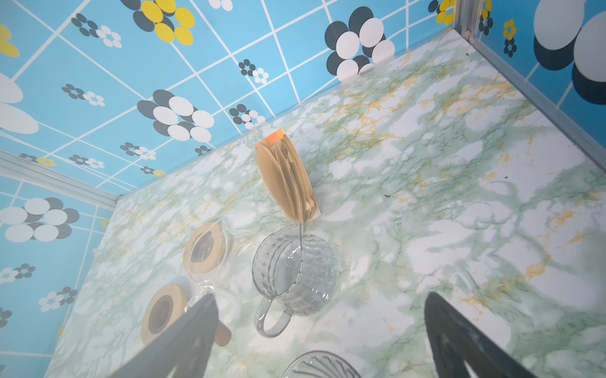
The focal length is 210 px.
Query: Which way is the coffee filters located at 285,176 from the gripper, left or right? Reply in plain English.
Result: Left, no doubt.
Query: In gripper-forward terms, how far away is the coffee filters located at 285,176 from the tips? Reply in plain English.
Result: About 258 millimetres.
